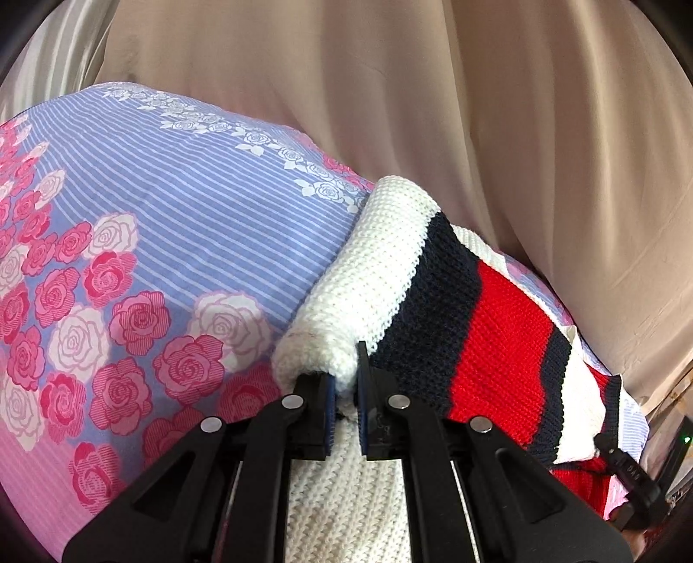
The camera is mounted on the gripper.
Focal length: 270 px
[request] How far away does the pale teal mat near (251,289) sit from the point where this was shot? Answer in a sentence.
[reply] I don't see a pale teal mat.
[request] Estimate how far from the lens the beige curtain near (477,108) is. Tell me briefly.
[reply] Roughly 20.8 centimeters.
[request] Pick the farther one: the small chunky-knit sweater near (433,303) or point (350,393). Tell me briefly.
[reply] Looks like the small chunky-knit sweater near (433,303).
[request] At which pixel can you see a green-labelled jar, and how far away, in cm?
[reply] I can't answer that: there isn't a green-labelled jar in the photo.
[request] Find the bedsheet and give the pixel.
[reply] (152,217)
